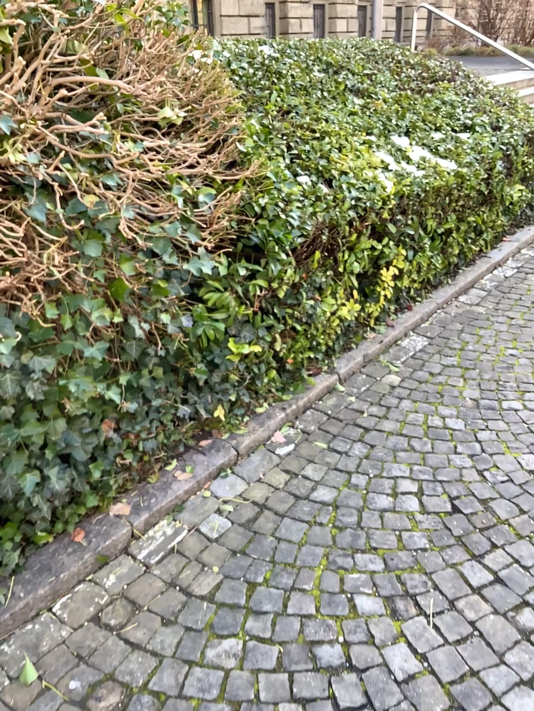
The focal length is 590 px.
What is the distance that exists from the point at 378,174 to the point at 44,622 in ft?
8.89

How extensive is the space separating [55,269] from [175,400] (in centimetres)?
75

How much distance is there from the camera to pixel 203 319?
236 cm

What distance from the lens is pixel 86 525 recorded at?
2062 millimetres

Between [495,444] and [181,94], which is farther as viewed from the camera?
[495,444]

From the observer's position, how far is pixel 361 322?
335cm

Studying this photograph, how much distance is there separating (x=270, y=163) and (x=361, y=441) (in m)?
1.24

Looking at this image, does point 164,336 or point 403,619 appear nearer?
point 403,619

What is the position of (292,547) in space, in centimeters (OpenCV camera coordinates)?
(9, 69, 204)

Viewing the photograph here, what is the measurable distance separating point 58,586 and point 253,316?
4.16 ft

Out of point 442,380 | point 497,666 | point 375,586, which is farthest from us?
point 442,380

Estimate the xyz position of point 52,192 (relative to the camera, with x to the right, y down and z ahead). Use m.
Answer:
(-0.68, -0.50, 1.89)

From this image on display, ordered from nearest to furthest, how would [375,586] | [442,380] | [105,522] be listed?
1. [375,586]
2. [105,522]
3. [442,380]

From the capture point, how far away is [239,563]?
6.51 feet

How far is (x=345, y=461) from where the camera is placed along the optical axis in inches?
96.7

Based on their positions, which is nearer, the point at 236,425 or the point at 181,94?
the point at 181,94

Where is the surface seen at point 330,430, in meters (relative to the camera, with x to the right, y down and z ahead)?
(0.29, 0.37, 2.64)

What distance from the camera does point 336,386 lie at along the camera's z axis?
2947 millimetres

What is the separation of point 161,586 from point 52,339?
861mm

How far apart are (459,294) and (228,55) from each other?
2.16 metres

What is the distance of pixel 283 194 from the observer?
8.61ft

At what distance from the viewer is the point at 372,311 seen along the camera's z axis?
341 cm

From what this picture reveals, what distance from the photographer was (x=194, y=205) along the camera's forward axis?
2410mm
